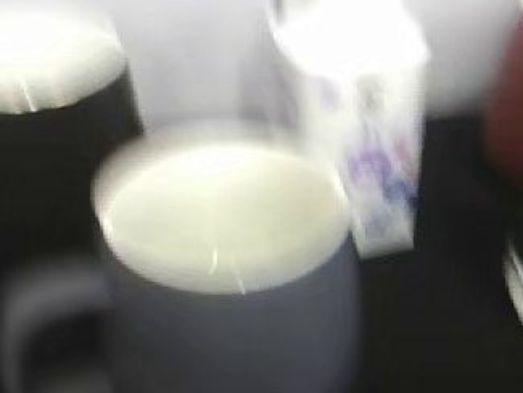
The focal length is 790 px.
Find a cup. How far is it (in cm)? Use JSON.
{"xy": [222, 293], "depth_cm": 22.1}
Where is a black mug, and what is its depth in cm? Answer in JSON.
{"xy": [12, 200], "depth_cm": 31.1}
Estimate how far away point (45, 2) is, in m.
0.378
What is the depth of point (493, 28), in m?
0.438
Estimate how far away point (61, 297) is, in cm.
23.8
